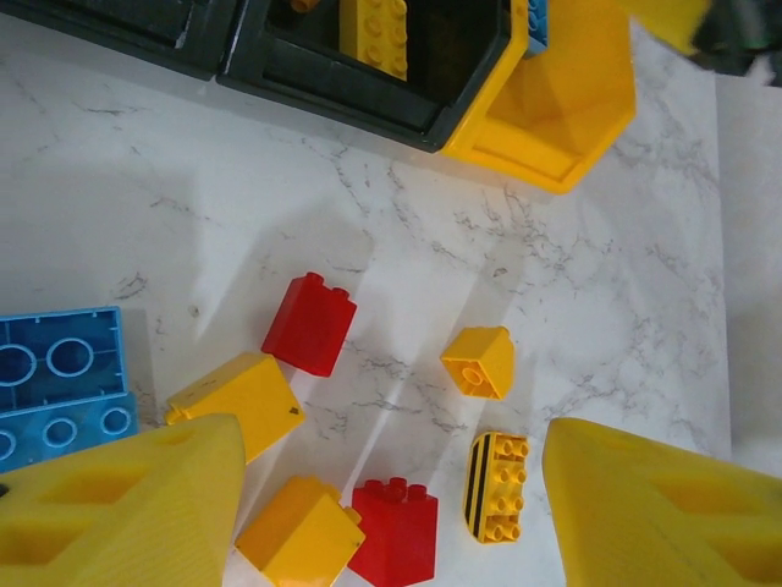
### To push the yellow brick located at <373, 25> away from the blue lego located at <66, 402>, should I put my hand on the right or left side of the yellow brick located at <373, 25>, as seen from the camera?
Left

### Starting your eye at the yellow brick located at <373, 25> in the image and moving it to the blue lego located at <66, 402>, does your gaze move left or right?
Left

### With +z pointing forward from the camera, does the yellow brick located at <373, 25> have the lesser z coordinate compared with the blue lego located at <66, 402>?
No

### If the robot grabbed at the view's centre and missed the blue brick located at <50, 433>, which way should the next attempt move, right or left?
Left

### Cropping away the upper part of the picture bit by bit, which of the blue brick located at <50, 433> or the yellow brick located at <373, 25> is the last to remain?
The blue brick

